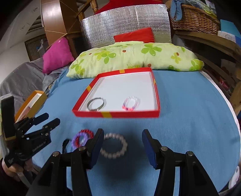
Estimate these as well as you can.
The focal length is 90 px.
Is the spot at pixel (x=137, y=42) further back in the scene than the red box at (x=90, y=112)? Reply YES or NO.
YES
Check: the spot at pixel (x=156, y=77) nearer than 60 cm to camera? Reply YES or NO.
YES
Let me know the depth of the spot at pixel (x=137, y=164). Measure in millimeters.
It's roughly 157 mm from the lens.
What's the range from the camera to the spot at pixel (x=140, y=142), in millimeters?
The camera is 190 mm from the spot at pixel (x=140, y=142).
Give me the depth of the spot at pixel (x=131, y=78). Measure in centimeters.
I'd estimate 38.9 cm.
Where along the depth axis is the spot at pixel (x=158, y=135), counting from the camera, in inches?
The camera is 7.6 in from the spot at pixel (x=158, y=135).
